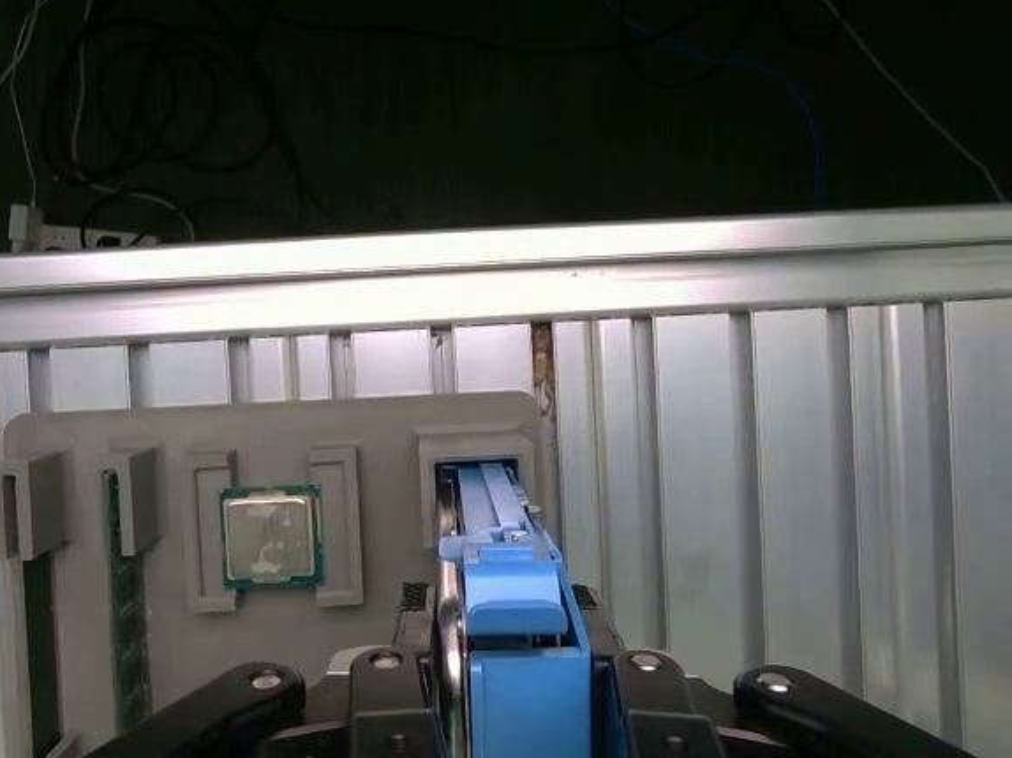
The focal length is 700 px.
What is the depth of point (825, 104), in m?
1.117
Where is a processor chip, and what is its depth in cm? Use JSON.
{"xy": [274, 538], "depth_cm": 25.4}
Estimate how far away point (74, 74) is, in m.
1.102
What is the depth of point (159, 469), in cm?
26.3
